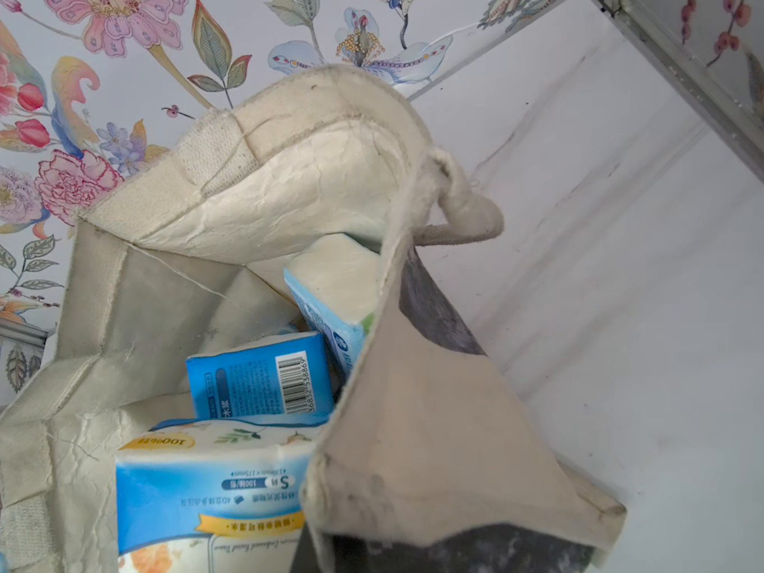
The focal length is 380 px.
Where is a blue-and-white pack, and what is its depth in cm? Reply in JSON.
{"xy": [264, 381], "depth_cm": 23.6}
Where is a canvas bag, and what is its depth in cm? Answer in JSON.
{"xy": [320, 159], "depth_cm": 20.2}
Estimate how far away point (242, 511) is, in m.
0.166
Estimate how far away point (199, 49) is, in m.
0.474
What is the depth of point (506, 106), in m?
0.432
